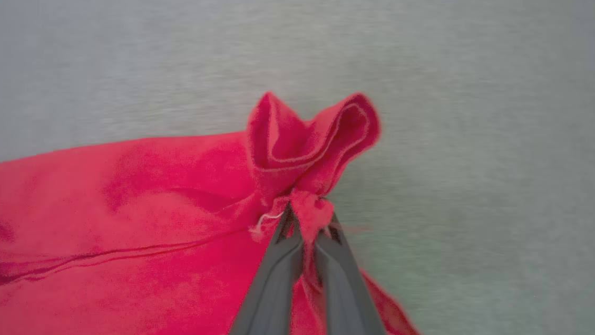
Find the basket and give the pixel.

I don't see any basket in this image.

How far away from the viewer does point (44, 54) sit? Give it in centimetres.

roughly 23 cm

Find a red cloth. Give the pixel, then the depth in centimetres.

(179, 207), 16 cm

